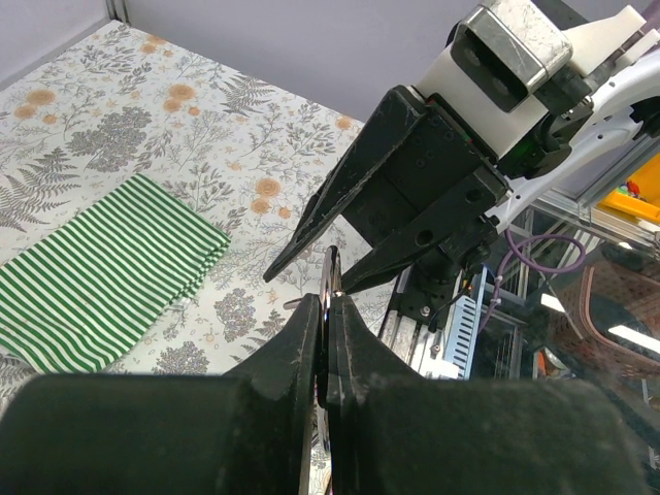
Query: hey which is further back, the surface at 364,163 or the surface at 119,146
Result: surface at 119,146
Query: Which is the closer of the two, the surface at 185,366 or the surface at 594,336?
Result: surface at 185,366
Query: Please estimate how far the surface at 594,336 lies from the surface at 185,366. Use m. Round it. Digits only.
Result: 0.61
Query: Report the depth value at the surface at 377,308. Use m. Round it. Digits only.
Result: 0.57
